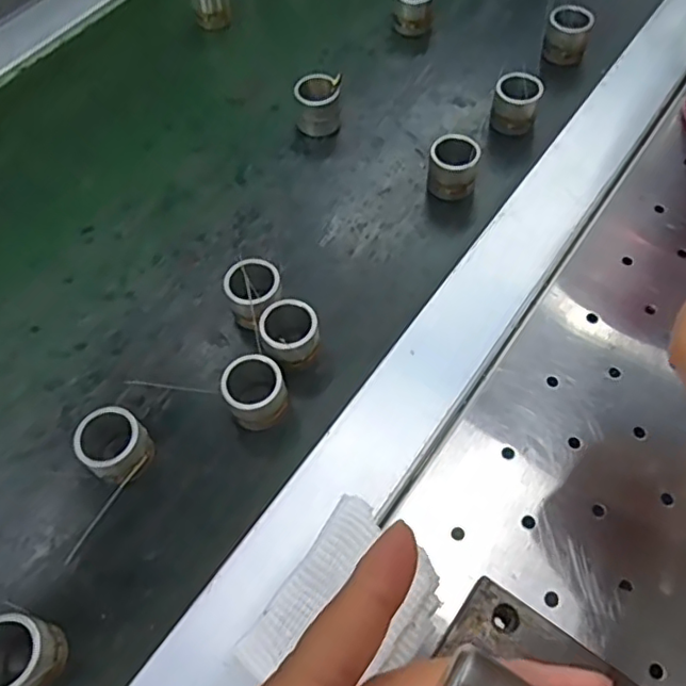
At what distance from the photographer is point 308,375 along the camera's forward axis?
10.90 inches

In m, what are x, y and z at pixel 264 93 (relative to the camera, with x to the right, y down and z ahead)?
(-0.047, -0.151, 0.376)

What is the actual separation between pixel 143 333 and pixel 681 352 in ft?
0.729

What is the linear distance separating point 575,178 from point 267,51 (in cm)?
21.4

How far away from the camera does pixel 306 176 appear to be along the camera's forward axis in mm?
340

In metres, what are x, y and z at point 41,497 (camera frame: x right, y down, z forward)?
(-0.124, 0.063, 0.256)

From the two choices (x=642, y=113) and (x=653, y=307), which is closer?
(x=653, y=307)

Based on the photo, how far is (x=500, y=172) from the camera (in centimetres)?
33.9

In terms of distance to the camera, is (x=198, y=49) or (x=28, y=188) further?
(x=198, y=49)

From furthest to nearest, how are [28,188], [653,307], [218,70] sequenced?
[218,70] > [28,188] > [653,307]

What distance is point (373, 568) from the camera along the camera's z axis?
6.38 inches

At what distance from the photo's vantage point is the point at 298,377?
0.275m

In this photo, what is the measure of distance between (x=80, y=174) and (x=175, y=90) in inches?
3.23

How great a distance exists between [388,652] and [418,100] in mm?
292

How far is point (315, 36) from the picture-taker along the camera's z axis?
40.6 centimetres

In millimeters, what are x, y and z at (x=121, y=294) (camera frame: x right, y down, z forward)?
(-108, -24, 304)

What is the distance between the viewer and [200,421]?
26.8 cm

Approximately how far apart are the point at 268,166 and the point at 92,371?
144 mm

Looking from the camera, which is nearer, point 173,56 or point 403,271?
point 403,271

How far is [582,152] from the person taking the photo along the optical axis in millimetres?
332

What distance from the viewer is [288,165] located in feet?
1.124

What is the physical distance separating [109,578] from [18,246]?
0.179 meters

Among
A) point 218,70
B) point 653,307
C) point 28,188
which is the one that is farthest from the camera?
point 218,70
